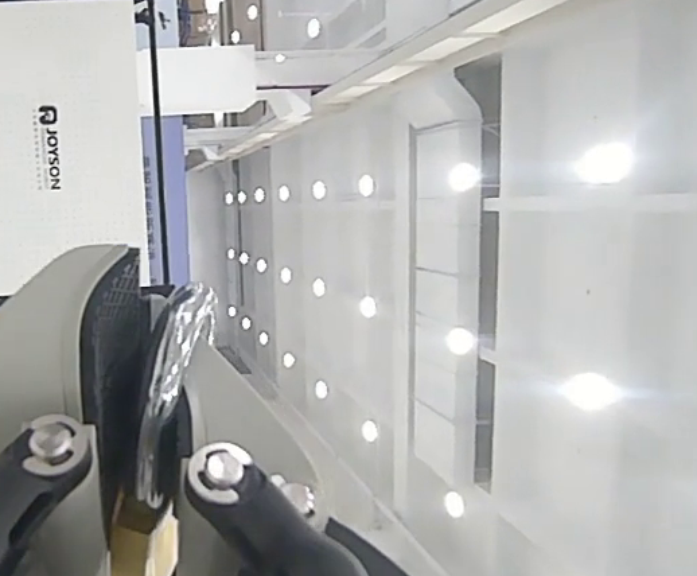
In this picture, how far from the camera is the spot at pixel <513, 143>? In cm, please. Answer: 844.7 cm
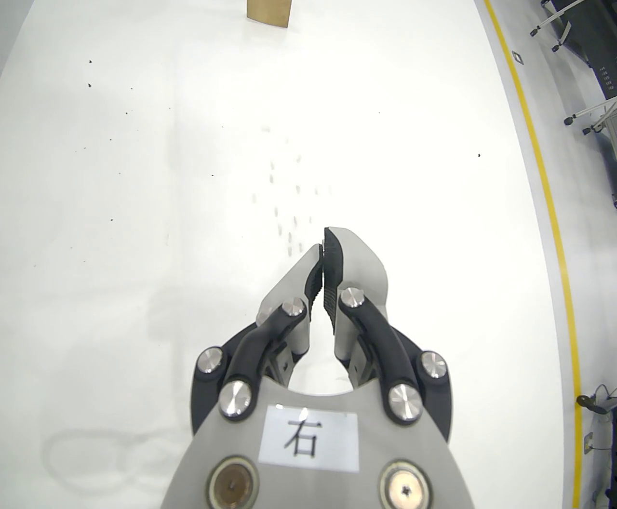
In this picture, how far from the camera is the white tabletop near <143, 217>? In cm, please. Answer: 17.2 cm
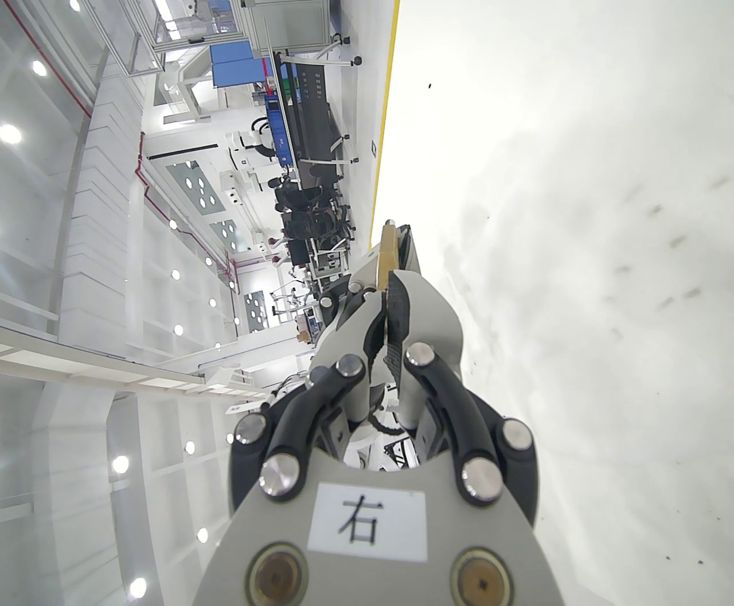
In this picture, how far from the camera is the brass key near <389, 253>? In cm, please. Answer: 16.1 cm
